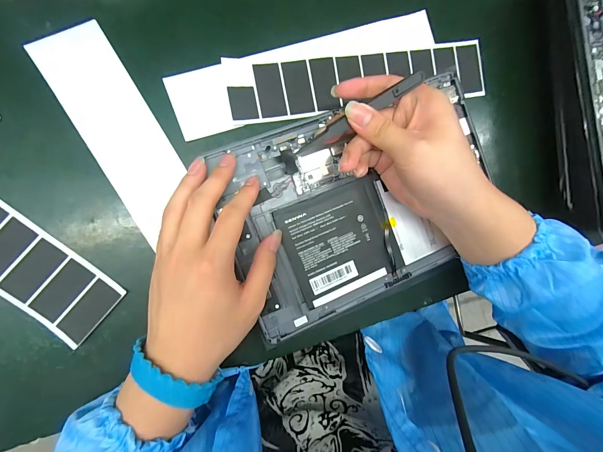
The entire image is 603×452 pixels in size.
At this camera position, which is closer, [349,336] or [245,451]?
[245,451]

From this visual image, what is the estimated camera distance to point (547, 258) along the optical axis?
22.3 centimetres

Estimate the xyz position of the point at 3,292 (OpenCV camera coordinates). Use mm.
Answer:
(-238, 53, 243)

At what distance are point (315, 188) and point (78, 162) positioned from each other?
0.648 ft

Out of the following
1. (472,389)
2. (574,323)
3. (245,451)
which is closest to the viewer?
(245,451)

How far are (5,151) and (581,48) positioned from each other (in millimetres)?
513

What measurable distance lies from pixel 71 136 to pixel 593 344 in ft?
1.47

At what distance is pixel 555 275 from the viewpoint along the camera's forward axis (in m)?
0.22

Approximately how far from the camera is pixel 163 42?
25.7 cm

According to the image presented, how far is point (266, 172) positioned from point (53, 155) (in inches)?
6.81

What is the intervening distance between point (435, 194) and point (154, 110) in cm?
23.9

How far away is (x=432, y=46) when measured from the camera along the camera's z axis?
0.30 meters

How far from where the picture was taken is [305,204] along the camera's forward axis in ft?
0.85

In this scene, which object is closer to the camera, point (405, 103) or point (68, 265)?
point (405, 103)

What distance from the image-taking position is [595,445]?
0.610 ft

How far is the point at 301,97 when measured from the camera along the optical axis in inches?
10.99

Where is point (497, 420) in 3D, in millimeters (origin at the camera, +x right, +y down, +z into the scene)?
(121, 120, 186)

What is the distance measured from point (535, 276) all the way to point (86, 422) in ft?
1.13

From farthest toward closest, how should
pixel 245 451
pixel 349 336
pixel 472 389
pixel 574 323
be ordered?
pixel 349 336, pixel 574 323, pixel 472 389, pixel 245 451

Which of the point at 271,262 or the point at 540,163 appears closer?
the point at 271,262

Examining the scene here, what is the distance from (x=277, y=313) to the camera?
25.5 cm

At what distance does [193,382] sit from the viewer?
0.680 ft

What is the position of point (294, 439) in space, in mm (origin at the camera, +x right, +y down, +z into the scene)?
(-5, 164, 234)
